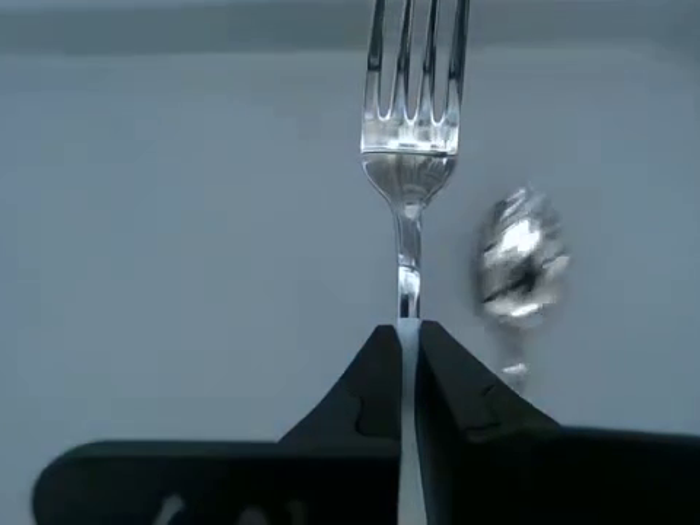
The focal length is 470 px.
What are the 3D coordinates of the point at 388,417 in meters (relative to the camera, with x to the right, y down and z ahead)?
(0.005, 0.021, 0.065)

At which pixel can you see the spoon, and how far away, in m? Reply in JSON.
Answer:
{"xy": [518, 263], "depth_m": 0.189}

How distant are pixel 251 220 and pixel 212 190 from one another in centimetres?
2.4

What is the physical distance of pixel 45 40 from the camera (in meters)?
0.234

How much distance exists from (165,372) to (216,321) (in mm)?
30

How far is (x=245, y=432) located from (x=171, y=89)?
0.520 ft

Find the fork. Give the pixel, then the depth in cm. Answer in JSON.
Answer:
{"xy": [410, 131], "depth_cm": 11.3}

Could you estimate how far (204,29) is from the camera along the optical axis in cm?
22.6

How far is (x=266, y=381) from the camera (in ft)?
0.626

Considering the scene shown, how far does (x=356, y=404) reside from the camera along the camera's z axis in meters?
0.068

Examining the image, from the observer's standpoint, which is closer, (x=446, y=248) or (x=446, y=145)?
(x=446, y=145)

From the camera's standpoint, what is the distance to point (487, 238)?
7.57 inches

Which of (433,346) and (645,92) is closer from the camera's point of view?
(433,346)

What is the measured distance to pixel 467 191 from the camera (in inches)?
7.80

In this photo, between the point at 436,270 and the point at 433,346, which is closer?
the point at 433,346

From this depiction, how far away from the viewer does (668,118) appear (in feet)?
0.646

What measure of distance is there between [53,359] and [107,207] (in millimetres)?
70

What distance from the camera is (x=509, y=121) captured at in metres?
0.203

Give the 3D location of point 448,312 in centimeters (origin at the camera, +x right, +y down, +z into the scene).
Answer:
(3.9, 2.0, 18.9)
